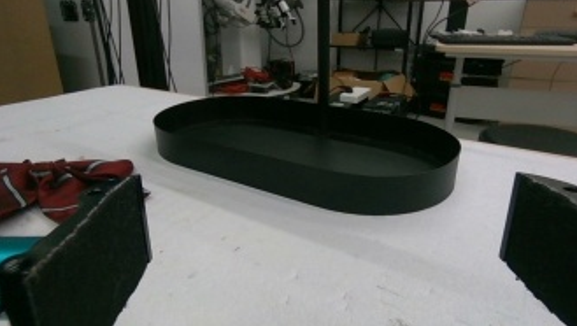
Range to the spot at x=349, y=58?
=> About 3.194m from the camera.
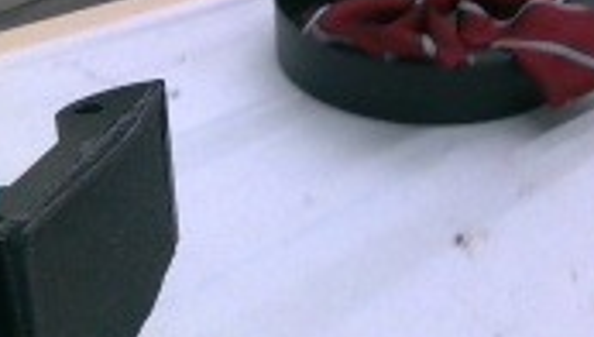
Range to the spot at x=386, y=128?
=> About 0.314m from the camera.
